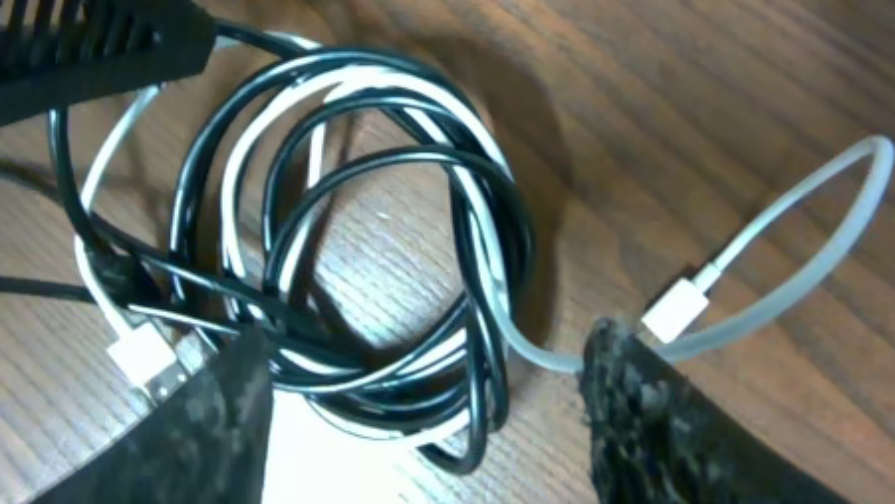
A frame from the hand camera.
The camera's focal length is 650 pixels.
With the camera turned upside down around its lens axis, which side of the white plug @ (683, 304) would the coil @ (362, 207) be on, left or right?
right
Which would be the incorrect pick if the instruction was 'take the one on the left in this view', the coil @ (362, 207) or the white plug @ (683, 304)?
the white plug
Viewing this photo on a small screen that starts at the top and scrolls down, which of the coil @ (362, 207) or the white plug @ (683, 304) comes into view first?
the coil
